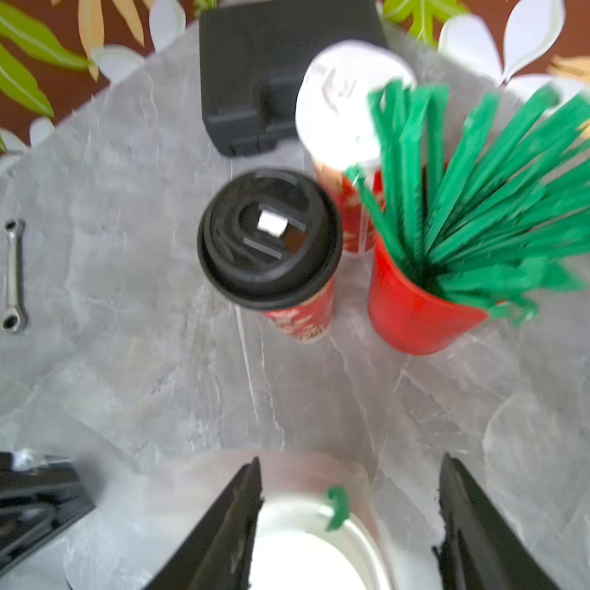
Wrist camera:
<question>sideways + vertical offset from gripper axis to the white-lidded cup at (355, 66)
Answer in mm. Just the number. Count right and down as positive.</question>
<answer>(7, -117)</answer>
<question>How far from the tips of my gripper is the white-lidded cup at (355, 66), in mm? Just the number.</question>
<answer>242</answer>
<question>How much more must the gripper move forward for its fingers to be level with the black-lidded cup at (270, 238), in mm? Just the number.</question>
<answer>121</answer>
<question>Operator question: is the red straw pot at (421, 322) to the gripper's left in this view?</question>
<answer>no</answer>
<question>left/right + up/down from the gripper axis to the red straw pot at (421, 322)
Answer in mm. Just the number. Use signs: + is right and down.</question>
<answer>(57, 40)</answer>
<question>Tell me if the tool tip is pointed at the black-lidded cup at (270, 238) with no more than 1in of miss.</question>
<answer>no</answer>
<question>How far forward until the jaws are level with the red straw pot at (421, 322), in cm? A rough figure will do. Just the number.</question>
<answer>15</answer>
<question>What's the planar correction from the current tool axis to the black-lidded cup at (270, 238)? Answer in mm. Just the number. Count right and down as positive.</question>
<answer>(-43, -30)</answer>
